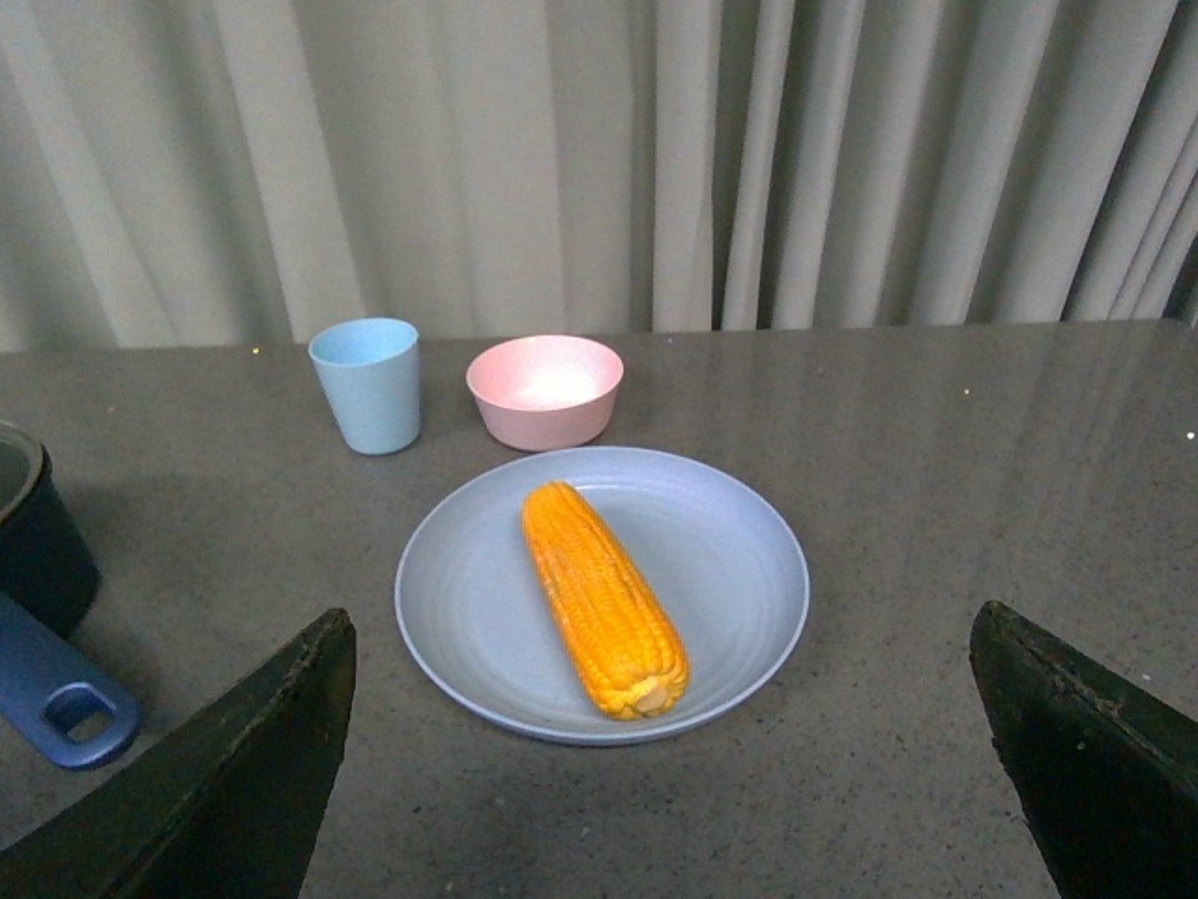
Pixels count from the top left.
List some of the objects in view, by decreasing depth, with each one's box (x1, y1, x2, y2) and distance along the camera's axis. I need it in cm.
white curtain: [0, 0, 1198, 350], 63.8 cm
pink bowl: [466, 335, 623, 451], 61.8 cm
light blue cup: [309, 318, 421, 455], 50.9 cm
light blue plate: [395, 448, 811, 745], 43.3 cm
yellow corn cob: [522, 481, 689, 719], 34.1 cm
dark pot with blue handle: [0, 421, 140, 770], 27.0 cm

